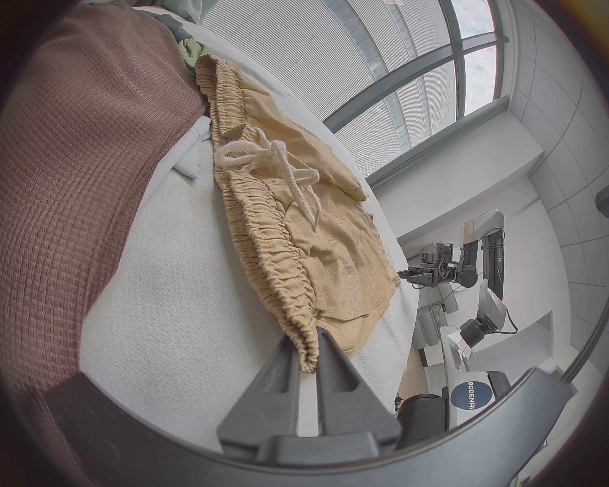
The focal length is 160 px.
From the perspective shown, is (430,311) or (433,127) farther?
(430,311)

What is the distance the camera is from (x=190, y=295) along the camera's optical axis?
0.228 feet

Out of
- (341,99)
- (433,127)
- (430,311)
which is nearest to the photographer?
(341,99)

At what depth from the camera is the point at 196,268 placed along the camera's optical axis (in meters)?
0.08

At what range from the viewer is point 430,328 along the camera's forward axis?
5.712 ft

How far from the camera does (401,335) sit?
0.993ft

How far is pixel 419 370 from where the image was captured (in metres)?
1.75

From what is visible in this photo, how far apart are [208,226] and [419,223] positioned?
2.28m

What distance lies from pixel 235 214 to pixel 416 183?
7.818 feet

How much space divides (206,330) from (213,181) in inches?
3.92

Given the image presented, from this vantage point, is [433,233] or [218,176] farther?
[433,233]

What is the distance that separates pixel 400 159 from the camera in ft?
5.73

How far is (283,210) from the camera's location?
11.5cm

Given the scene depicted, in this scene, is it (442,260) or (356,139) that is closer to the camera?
(442,260)

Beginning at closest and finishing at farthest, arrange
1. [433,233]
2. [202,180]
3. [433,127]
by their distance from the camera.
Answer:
1. [202,180]
2. [433,127]
3. [433,233]

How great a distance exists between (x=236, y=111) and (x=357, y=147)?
1.82m

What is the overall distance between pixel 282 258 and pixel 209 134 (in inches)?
5.11

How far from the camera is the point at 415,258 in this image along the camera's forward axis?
2.17m

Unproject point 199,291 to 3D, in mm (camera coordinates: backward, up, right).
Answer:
(-74, -24, -54)

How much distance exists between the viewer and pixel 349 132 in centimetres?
135.7

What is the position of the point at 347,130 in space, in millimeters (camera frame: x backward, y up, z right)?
(-1336, 1083, 407)

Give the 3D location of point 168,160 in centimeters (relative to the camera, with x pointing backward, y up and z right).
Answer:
(-7.3, 5.0, -8.0)

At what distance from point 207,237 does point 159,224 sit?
0.03m
